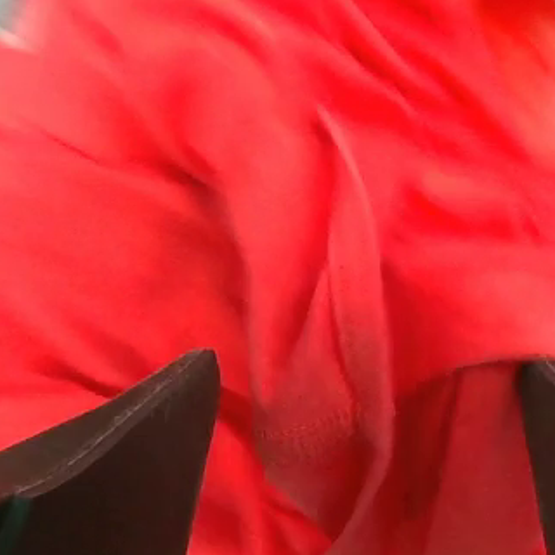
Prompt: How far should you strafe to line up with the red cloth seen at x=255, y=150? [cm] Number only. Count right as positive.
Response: -3.5

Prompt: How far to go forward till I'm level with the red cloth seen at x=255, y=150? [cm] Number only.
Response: 8.1

